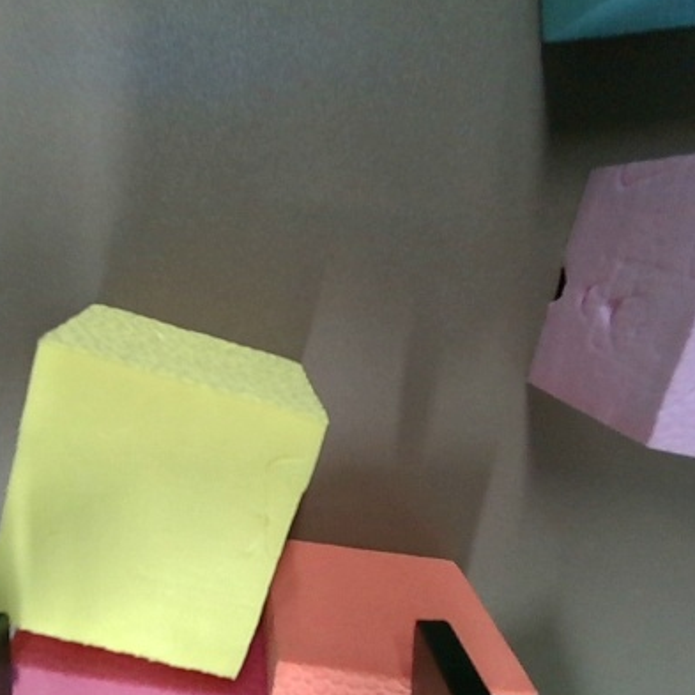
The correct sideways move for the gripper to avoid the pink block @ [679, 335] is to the left.
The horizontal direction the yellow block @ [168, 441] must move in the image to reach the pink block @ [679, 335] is right.
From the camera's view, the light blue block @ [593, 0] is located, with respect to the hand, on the right.
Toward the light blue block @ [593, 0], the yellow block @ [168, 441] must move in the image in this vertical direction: up.
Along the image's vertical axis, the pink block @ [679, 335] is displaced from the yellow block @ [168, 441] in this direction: up.
